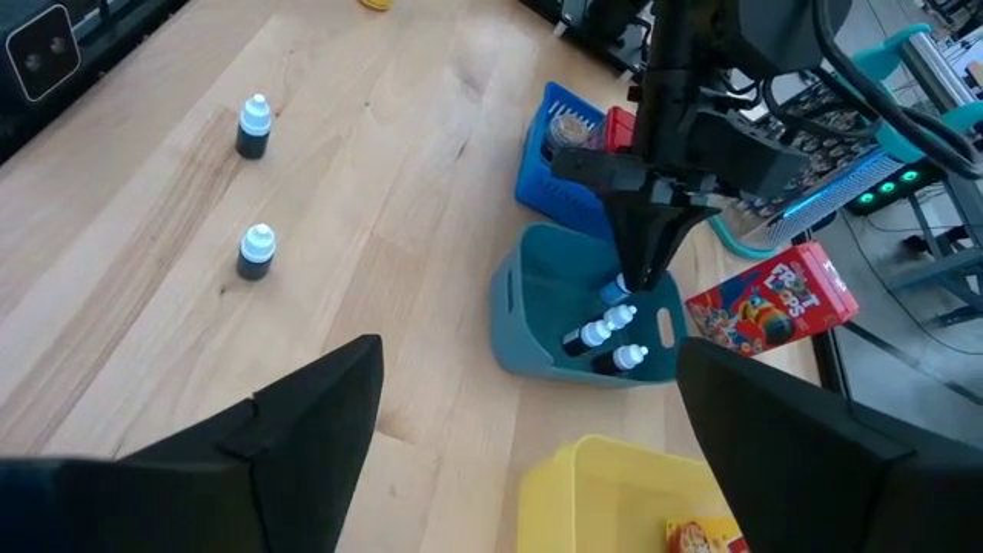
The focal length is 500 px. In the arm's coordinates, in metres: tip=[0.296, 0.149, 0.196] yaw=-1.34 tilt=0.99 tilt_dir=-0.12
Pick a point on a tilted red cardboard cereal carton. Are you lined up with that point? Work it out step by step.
Tilted red cardboard cereal carton: at (776, 295)
Spot straight below the gripper: (327, 487)
Offset right in the image ≈ 0.340 m
Offset up in the image ≈ 0.168 m
Image right, in the arm's axes = (cos(yaw), sin(yaw)) = (cos(-1.34), sin(-1.34)) = (0.229, -0.973)
Image up, in the arm's axes = (-sin(yaw), cos(yaw)) = (0.973, 0.229)
Move = offset right * image right + offset up * image up = 0.340 * (0.229, -0.973) + 0.168 * (0.973, 0.229) = (0.241, -0.292) m
Target = tip + move = (0.296, 0.149) + (0.241, -0.292) = (0.537, -0.143) m
Distance to move = sqrt(0.241^2 + (-0.292)^2) = 0.379 m
Lined up (within 0.02 m)? 0.379 >= 0.02, so no
